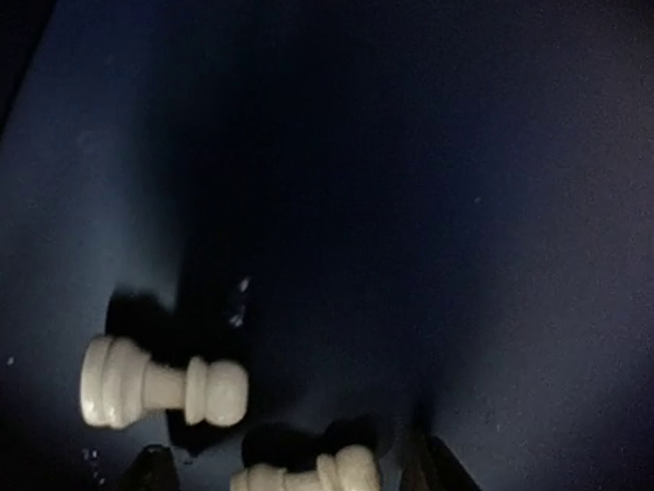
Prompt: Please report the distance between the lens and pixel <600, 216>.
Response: 3.1in

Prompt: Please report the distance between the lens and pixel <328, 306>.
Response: 3.4in

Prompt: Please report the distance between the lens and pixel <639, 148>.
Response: 2.9in

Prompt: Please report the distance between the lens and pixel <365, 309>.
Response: 3.4in

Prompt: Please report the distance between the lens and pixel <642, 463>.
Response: 4.0in

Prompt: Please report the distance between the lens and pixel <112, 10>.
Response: 2.7in

